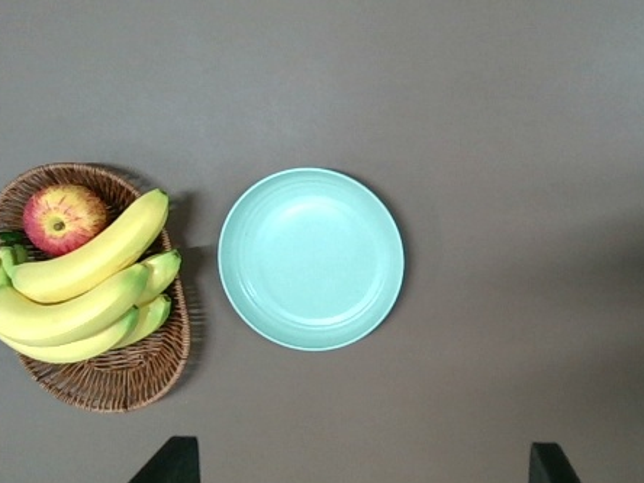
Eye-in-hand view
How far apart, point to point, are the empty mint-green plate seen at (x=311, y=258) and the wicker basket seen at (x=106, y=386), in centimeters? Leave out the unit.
28.2
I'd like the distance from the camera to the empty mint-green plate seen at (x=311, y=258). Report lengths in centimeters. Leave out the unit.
61.8
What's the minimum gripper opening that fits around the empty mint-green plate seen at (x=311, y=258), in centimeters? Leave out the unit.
20.0
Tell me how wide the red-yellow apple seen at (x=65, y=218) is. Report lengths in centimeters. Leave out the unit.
7.6
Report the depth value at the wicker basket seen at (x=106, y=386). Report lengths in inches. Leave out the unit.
25.2
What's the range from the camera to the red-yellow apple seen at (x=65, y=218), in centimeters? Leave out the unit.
54.8
